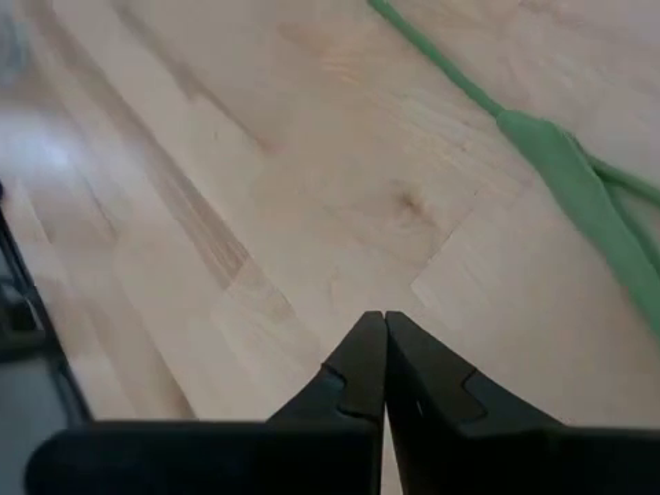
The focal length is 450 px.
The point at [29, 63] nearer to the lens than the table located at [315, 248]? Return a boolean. False
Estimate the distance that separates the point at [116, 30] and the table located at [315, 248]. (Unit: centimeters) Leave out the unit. 23.8
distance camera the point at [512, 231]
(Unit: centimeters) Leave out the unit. 15.1
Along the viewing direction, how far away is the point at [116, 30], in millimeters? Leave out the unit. 314
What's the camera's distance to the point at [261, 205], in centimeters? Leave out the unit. 22.3
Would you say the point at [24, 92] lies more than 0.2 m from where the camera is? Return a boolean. True
